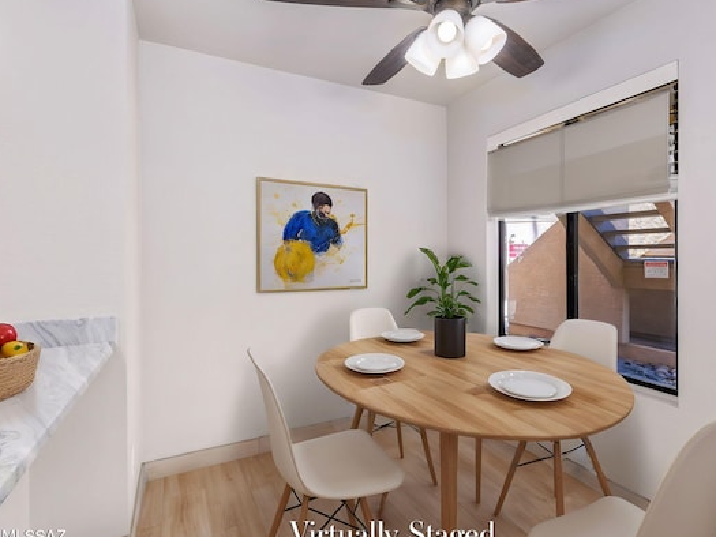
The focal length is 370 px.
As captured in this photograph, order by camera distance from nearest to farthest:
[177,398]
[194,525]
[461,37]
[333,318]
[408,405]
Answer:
[408,405]
[461,37]
[194,525]
[177,398]
[333,318]

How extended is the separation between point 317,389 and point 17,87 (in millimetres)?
2272

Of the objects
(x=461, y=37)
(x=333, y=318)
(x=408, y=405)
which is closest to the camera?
(x=408, y=405)

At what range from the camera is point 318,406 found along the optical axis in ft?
9.16

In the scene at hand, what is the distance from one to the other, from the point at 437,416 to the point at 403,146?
248 centimetres

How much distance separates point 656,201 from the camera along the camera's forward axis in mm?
1764

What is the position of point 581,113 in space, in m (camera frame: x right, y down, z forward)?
(1.32, -0.91, 2.10)

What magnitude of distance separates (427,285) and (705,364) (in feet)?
6.24

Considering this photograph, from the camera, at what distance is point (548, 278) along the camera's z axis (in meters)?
2.56

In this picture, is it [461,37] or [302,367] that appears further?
[302,367]

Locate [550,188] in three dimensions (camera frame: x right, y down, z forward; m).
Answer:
(1.25, -0.52, 2.33)

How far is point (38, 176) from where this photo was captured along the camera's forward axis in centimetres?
159

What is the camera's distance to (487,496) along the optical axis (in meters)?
1.97

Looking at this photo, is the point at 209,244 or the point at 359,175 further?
the point at 359,175

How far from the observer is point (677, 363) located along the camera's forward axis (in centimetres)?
169

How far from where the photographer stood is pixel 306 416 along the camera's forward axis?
2757mm

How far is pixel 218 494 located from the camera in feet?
6.94

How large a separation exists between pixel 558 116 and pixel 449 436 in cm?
205

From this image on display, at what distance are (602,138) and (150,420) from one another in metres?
3.12

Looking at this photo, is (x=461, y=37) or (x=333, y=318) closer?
(x=461, y=37)

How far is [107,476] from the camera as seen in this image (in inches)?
64.3

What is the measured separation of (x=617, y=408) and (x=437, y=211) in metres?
2.35

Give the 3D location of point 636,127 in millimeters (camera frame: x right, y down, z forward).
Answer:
(1446, -732, 1830)
